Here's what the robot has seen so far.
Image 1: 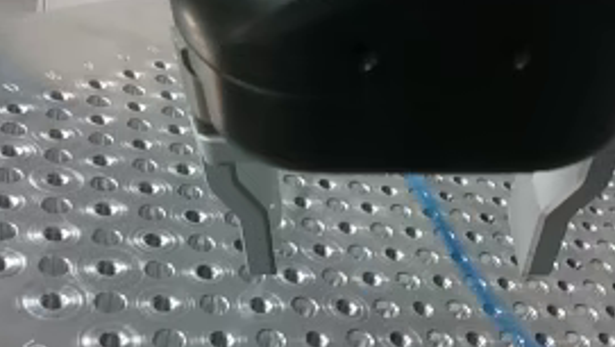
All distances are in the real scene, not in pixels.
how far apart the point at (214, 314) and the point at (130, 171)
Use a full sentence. Going straight from the point at (214, 314) to the point at (130, 171) covers 72 mm.
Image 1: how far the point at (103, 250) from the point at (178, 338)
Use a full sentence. The real-world distance between the point at (103, 250) and the point at (178, 338) is approximately 40 mm.
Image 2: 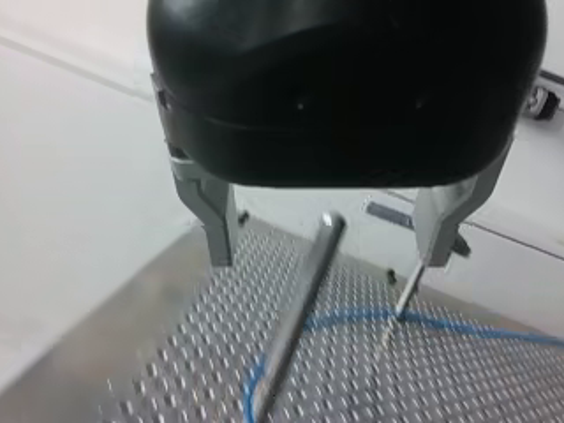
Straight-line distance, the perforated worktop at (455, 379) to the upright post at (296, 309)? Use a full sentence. Taking depth into account, the perforated worktop at (455, 379) and the upright post at (296, 309) are 313 mm apart.
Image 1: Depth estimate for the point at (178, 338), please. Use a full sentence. The distance from the camera to the point at (178, 338) is 186 mm.
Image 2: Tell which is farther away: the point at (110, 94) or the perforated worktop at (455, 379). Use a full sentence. Of the point at (110, 94) and the perforated worktop at (455, 379), the camera is farther from the point at (110, 94).
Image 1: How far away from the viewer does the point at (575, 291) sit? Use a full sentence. The point at (575, 291) has a depth from the camera of 262 mm.
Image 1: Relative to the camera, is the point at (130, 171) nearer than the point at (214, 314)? no
